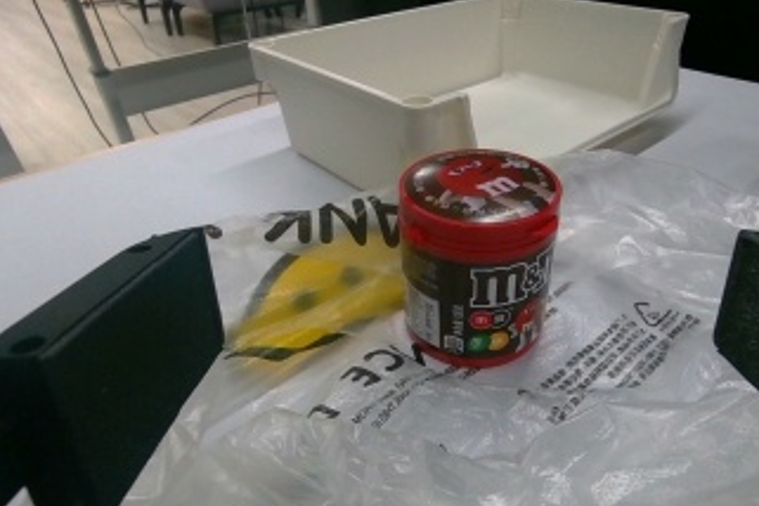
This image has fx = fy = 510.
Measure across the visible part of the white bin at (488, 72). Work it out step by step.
Actual size ≈ 31.2 cm
Edge pixels: (284, 119), (679, 44)
Apparent size = √((679 - 284)² + (119 - 44)²) = 402 px
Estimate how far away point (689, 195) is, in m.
0.271
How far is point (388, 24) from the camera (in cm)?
43.4
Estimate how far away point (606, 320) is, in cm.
23.9
